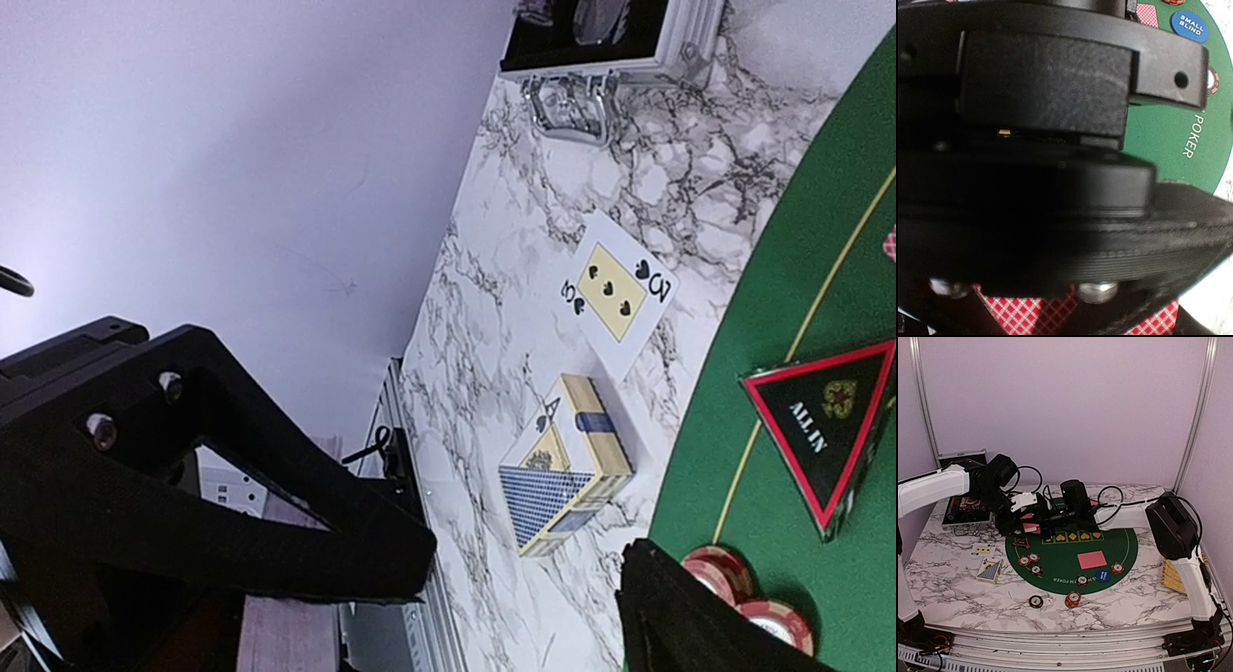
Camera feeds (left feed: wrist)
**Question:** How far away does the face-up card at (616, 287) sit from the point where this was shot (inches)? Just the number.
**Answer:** 9.6

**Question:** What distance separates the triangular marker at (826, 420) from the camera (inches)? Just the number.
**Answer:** 4.5

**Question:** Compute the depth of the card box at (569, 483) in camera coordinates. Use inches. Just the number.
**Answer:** 8.9

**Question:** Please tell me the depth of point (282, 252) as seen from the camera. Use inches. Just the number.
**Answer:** 21.7

